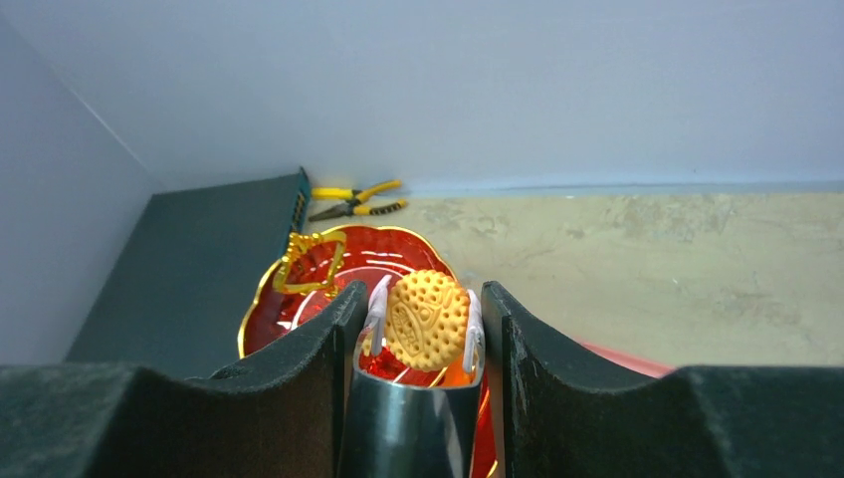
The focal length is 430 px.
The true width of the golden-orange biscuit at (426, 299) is 26 mm.
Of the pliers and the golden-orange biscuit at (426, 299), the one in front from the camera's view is the golden-orange biscuit.
